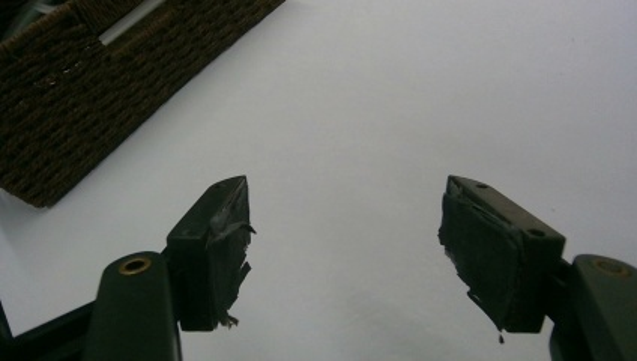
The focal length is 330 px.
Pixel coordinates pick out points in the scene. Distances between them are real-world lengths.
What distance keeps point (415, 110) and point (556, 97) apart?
0.309 ft

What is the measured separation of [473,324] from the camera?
0.16m

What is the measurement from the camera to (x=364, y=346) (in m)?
0.17

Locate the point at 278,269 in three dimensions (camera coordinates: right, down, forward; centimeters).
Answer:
(-2.5, 5.8, 21.1)

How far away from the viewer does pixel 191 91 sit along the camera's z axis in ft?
1.21

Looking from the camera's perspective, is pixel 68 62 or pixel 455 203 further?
pixel 68 62

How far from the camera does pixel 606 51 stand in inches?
9.21

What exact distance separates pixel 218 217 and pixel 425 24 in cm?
31.0

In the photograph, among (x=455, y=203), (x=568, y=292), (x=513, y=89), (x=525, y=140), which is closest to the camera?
(x=568, y=292)

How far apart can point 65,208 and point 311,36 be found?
0.30 m

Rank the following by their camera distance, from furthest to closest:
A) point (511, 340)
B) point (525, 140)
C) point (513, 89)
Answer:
1. point (513, 89)
2. point (525, 140)
3. point (511, 340)

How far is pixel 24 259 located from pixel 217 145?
7.66 inches

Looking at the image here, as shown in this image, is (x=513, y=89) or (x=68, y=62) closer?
(x=513, y=89)

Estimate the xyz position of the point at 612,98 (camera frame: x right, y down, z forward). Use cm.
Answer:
(19.2, -5.3, 21.1)

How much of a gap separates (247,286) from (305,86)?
0.624ft

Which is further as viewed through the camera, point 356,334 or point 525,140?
point 525,140

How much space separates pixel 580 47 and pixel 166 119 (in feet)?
1.24

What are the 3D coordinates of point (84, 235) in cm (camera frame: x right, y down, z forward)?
(-20.2, 4.8, 28.1)

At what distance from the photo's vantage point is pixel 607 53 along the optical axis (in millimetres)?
233

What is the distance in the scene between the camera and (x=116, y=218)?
282mm

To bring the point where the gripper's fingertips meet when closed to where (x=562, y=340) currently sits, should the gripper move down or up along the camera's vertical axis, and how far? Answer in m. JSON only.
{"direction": "down", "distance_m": 0.025}

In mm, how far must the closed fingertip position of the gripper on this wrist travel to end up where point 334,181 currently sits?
126

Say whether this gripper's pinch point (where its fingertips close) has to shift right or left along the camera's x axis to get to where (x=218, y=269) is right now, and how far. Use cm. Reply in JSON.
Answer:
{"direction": "left", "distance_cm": 3.2}

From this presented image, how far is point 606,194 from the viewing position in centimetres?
18.0

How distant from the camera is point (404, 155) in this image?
0.23 meters

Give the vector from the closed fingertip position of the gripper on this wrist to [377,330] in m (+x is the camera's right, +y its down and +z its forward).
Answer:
(0.023, 0.074, 0.062)

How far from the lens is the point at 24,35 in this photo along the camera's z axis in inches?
10.21
